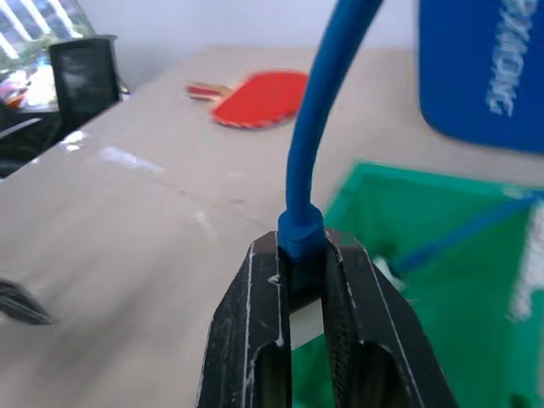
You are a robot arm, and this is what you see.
* **the spot at <76, 258> or the spot at <383, 252> farther away:** the spot at <76, 258>
* **the spot at <59, 299> or the spot at <291, 189> farther away:** the spot at <59, 299>
* **the spot at <283, 263> or the spot at <424, 190> farther away:** the spot at <424, 190>
* **estimated depth of the spot at <321, 295>:** 8.5 centimetres
